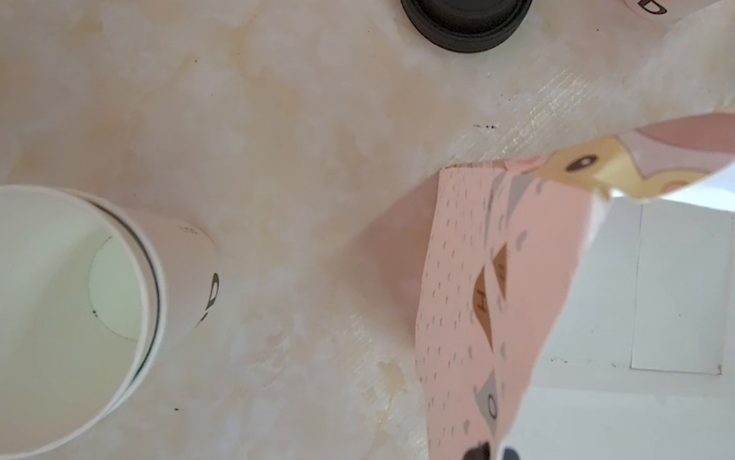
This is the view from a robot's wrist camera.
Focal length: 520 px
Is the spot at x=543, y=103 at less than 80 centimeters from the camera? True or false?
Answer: True.
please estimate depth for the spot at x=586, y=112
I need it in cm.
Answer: It's roughly 32.3 centimeters from the lens.
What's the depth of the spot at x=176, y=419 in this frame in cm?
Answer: Looks like 34.8 centimeters.
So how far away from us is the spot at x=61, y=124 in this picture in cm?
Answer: Close to 34.6 centimeters.
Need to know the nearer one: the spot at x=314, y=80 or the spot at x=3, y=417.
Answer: The spot at x=3, y=417 is the nearer one.
